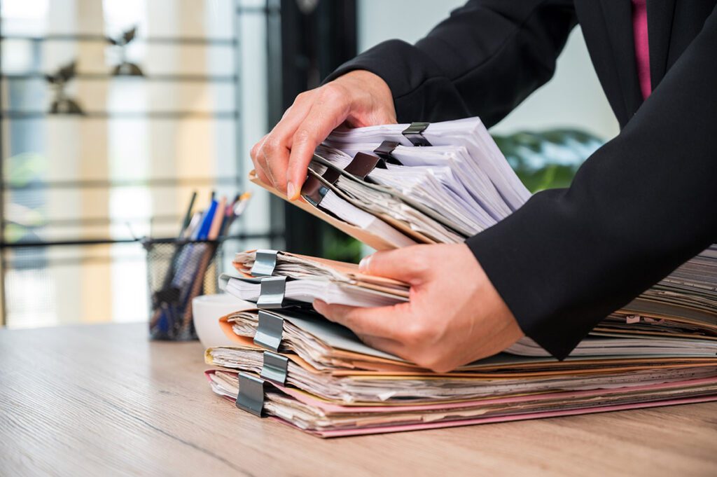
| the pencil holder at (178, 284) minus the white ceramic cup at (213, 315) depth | 7.0 in |
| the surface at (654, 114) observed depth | 28.9 in |
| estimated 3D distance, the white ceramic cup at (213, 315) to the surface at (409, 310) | 14.9 in |
